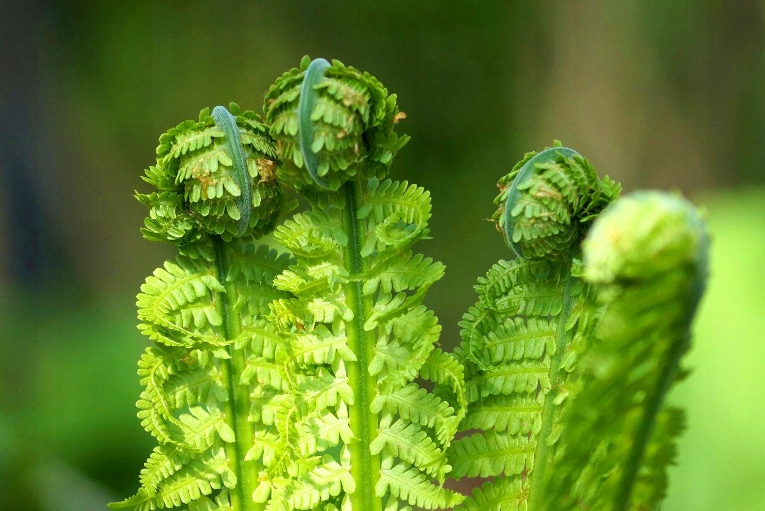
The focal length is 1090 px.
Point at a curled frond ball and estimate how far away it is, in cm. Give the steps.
Location: (213, 180)
Opposite edges: (147, 238), (266, 132)
Apparent size = sqrt((266 - 147)**2 + (238 - 132)**2) = 159 px
Actual size ~ 4.0 cm
Distance from the camera = focal length * actual size / apparent size = 1090 * 4.0 / 159 = 27.4 cm
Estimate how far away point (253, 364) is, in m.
0.287
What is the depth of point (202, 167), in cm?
26.9
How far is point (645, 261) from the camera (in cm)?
20.1
